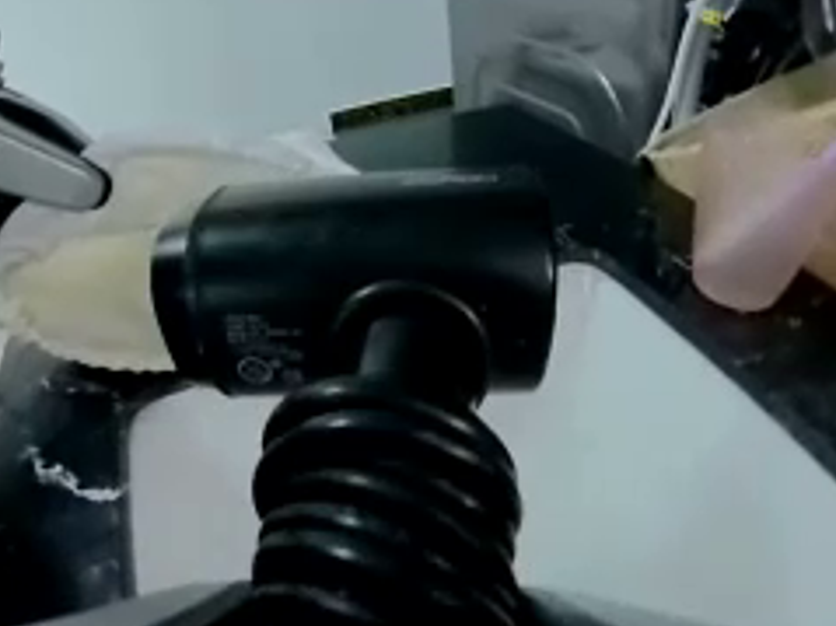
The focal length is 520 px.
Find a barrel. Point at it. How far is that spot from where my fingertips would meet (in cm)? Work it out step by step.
Where the fingertips would meet: at (363, 585), depth ≈ 10.7 cm
Barrel: at (358, 281), depth ≈ 13.5 cm
Forward = object depth − fingertip depth = 13.5 − 10.7 = 2.8 cm
Right of the fingertips ≈ -0.3 cm
Down from the fingertips ≈ -6.8 cm
Distance = √(forward² + right² + down²) = √(2.8² + (-0.3)² + (-6.8)²) = 7.4 cm
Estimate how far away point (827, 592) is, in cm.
16.4
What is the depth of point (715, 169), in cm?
30.3
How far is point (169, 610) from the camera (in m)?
0.09
